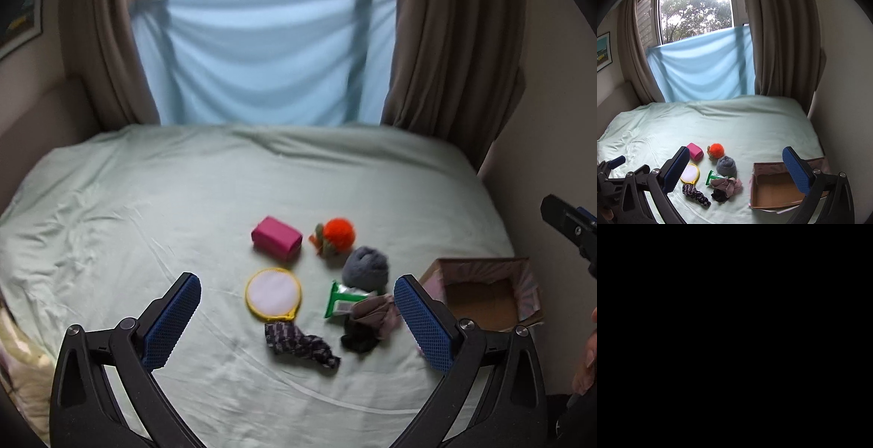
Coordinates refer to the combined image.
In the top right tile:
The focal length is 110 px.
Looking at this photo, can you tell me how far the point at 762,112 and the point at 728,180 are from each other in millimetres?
483

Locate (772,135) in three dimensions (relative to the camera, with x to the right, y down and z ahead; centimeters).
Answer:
(19.5, 12.4, 54.9)

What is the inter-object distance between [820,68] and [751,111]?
2.073 ft

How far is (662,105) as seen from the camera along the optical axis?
946mm

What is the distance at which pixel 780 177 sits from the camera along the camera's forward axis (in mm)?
358

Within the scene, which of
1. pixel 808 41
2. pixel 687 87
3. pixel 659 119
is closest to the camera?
pixel 808 41

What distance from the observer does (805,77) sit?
0.714 metres

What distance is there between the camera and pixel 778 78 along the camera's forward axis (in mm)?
766

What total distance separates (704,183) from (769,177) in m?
0.271

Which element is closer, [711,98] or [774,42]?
[774,42]

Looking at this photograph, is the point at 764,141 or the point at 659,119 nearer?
the point at 764,141

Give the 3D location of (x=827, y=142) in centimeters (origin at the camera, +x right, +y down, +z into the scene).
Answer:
(64.0, 20.1, 53.4)

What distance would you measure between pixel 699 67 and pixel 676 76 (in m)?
0.300

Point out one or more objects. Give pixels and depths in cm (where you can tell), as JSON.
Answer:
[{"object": "cardboard box", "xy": [772, 189], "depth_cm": 32.5}, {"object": "window", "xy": [696, 18]}]

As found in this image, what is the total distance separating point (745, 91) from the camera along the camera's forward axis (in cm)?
107.2

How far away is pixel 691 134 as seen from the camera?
62.1 centimetres

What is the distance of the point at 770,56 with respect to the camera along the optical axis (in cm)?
66.3

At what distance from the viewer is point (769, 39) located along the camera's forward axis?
0.593m
